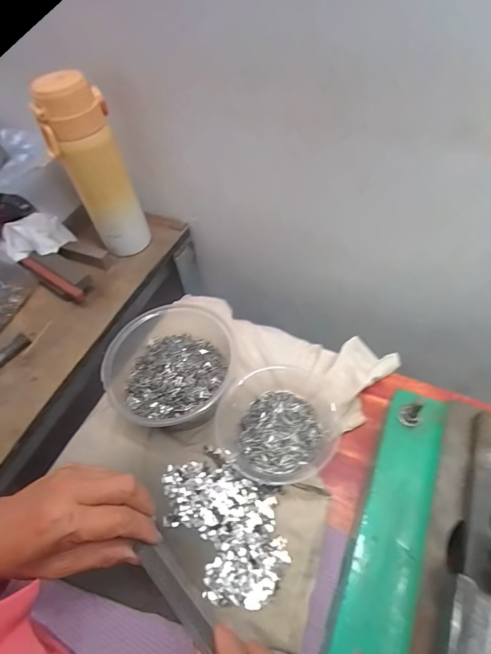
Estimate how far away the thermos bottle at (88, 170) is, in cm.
44.6
